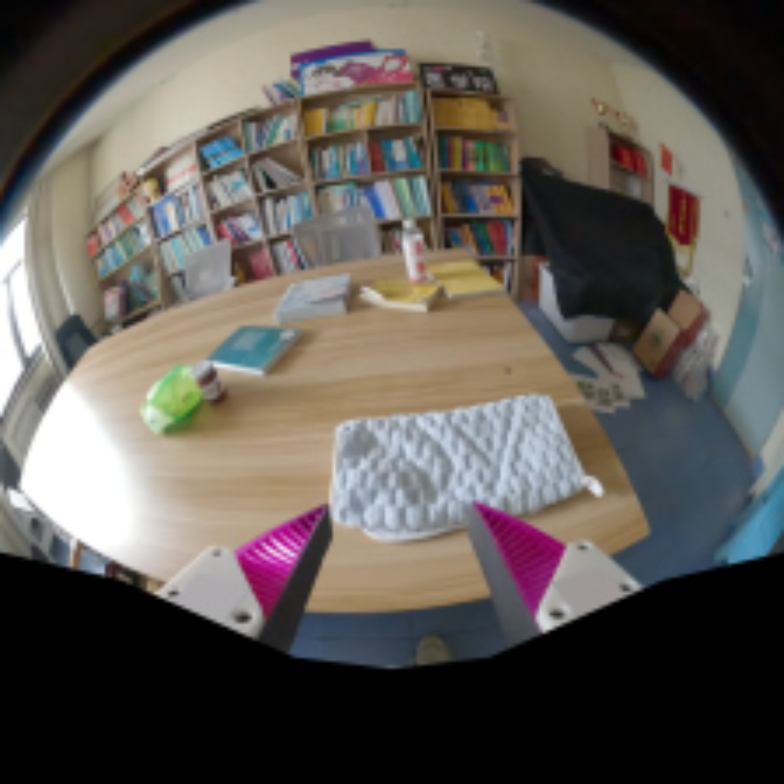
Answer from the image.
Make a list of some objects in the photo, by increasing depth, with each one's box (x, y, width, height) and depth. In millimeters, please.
- small brown jar: [192, 360, 36, 42]; 558 mm
- green plastic bag: [140, 364, 63, 70]; 559 mm
- teal book: [206, 326, 95, 48]; 731 mm
- white bottle: [402, 217, 28, 67]; 802 mm
- yellow book: [360, 280, 81, 32]; 822 mm
- gray book: [273, 273, 77, 53]; 847 mm
- yellow book: [427, 259, 81, 42]; 882 mm
- black cloth cover: [522, 158, 160, 164]; 1497 mm
- gray chair: [294, 206, 88, 60]; 1588 mm
- cardboard box: [539, 262, 73, 81]; 1722 mm
- gray chair: [186, 242, 48, 59]; 1874 mm

